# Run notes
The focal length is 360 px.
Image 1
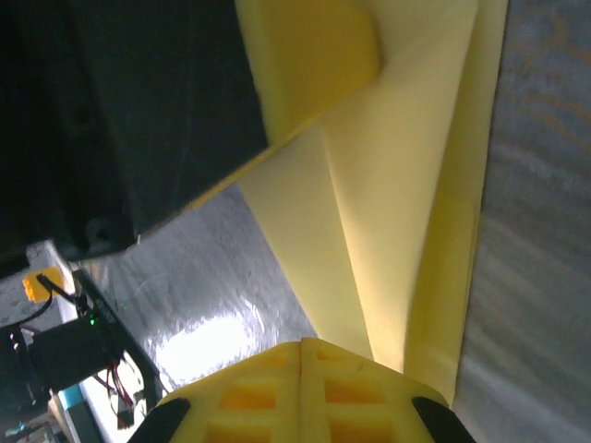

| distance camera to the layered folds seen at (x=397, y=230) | 10.0 cm |
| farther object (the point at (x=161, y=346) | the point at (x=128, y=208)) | the point at (x=161, y=346) |
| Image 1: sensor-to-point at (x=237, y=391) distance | 7.1 cm |
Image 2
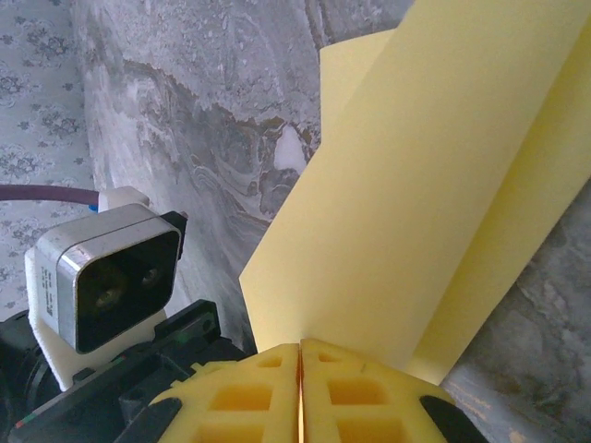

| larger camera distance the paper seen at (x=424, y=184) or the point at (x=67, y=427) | the point at (x=67, y=427) |
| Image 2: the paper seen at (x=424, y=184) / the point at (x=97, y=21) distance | 41.9 cm |
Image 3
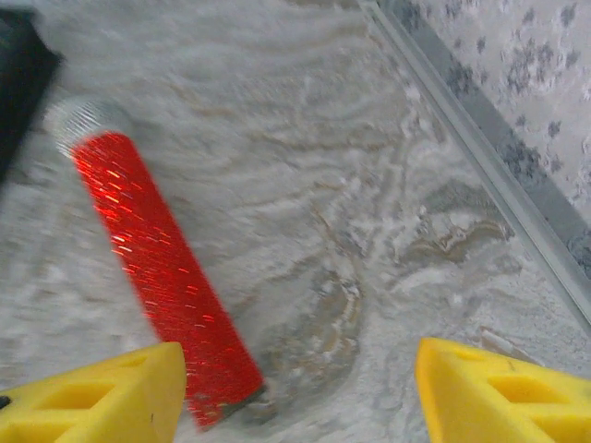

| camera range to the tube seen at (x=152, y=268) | 19.2 cm |
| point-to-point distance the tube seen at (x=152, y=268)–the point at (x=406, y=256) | 16.5 cm |
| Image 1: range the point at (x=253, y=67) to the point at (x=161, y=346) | 26.6 cm |
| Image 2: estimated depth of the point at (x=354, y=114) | 8.6 cm |
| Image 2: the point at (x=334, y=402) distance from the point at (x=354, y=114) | 6.3 cm |
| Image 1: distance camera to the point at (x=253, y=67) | 6.7 cm |
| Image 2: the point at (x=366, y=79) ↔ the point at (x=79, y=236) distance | 9.9 cm |
